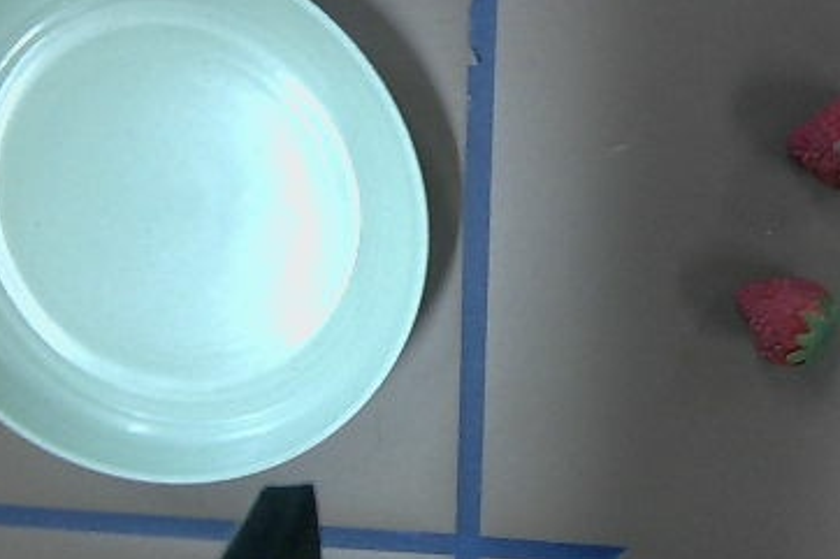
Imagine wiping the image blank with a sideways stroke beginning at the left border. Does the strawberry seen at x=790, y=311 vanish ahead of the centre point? no
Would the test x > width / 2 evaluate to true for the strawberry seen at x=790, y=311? yes
